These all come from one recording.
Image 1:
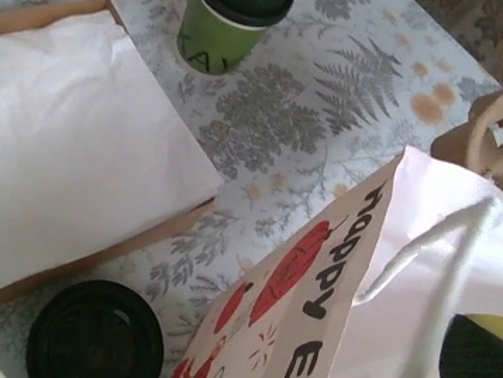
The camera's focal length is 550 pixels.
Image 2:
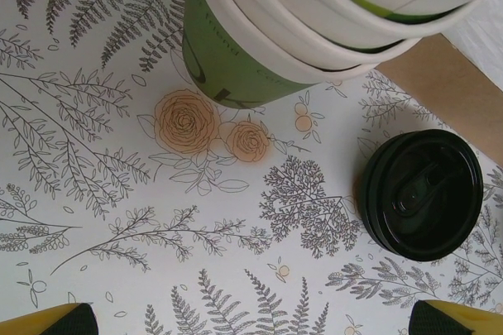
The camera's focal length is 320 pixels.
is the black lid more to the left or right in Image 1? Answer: Left.
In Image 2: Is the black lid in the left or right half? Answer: Right.
